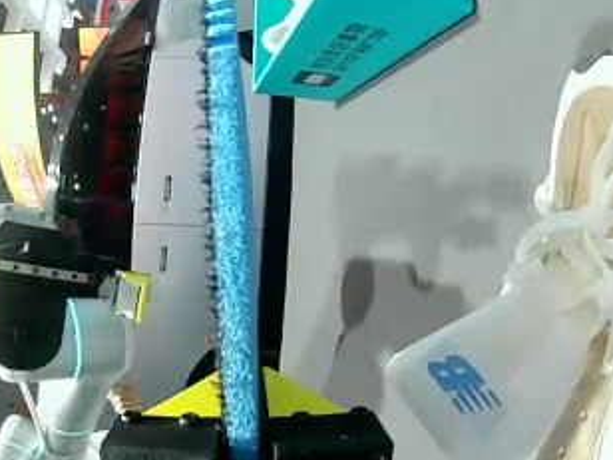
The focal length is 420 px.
Depth of point (194, 132) from the viewer? I need it in m.
2.429m.
distance camera point (405, 365)
I need it in m.
0.137m.
Please tell me the depth of point (468, 277) as seen from the camera. I need it in m.
0.346m.
Distance of point (114, 174) from the lens? I need it in m.
2.406m.
Report the depth value at point (102, 166). I need it in m.
2.379m.
Give me the direct distance from point (114, 174) to point (102, 166). I need it in m.
0.094m.
distance camera point (552, 108)
I need it in m.
0.252m.
how far apart point (602, 323) and point (552, 108)
I need it in m.
0.184m.
